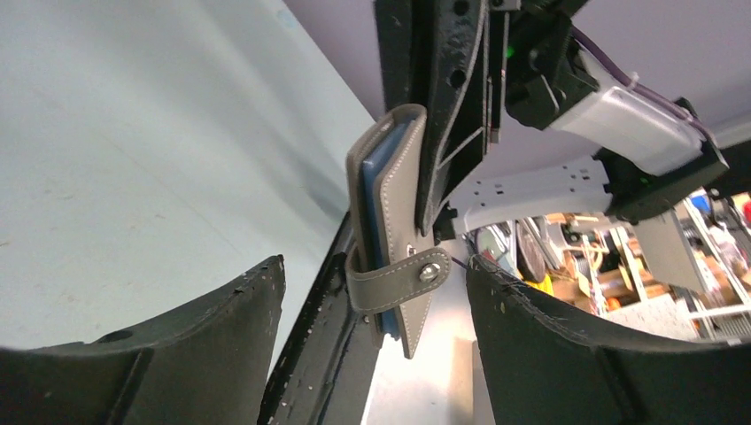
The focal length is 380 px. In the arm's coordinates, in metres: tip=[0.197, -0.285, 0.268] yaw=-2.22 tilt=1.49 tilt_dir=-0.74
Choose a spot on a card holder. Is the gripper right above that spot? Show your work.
Card holder: pixel (398, 267)
Going straight down, the gripper lands at: (374, 261)
Error right in the image ≈ 0.009 m
Error up in the image ≈ -0.001 m
Image right, in the arm's axes = (cos(yaw), sin(yaw)) = (cos(-2.22), sin(-2.22)) = (-0.605, -0.797)
Image up, in the arm's axes = (-sin(yaw), cos(yaw)) = (0.797, -0.605)
Move = error right · image right + error up · image up = 0.009 · (-0.605, -0.797) + (-0.001) · (0.797, -0.605) = (-0.006, -0.007) m
Target = tip + move = (0.197, -0.285) + (-0.006, -0.007) = (0.191, -0.292) m
Length of the move = √((-0.006)² + (-0.007)²) = 0.009 m
Lined up (within 0.02 m)? 0.009 < 0.02, so yes
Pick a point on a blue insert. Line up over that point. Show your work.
Blue insert: pixel (374, 164)
Going straight down, the gripper lands at: (374, 261)
Error right in the image ≈ -0.018 m
Error up in the image ≈ 0.030 m
Image right, in the arm's axes = (cos(yaw), sin(yaw)) = (cos(-2.22), sin(-2.22)) = (-0.605, -0.797)
Image up, in the arm's axes = (-sin(yaw), cos(yaw)) = (0.797, -0.605)
Move = error right · image right + error up · image up = -0.018 · (-0.605, -0.797) + 0.030 · (0.797, -0.605) = (0.035, -0.004) m
Target = tip + move = (0.197, -0.285) + (0.035, -0.004) = (0.232, -0.289) m
Length of the move = √(0.035² + (-0.004)²) = 0.035 m
Already lined up (within 0.02 m)? 0.035 ≥ 0.02, so no
